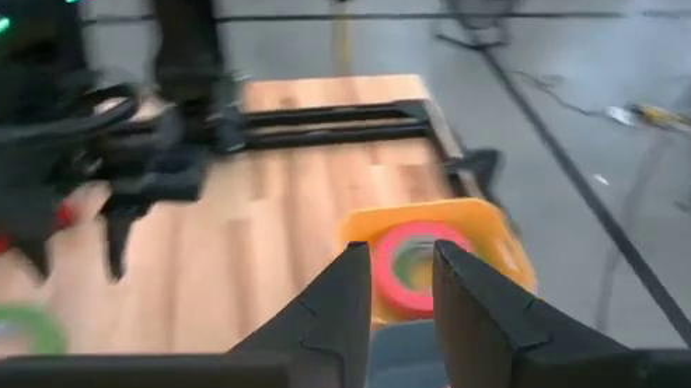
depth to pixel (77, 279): 54.9 cm
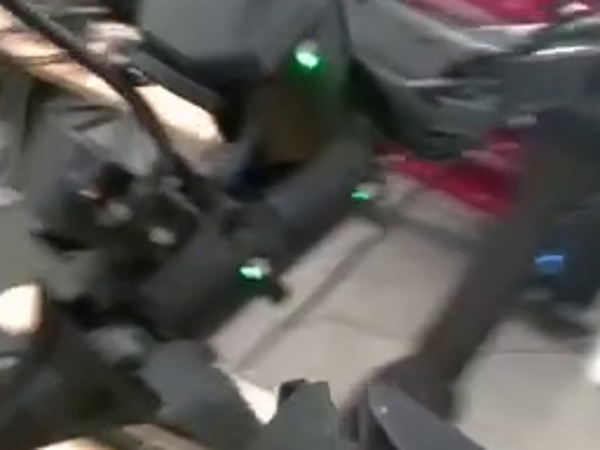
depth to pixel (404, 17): 35.1 cm
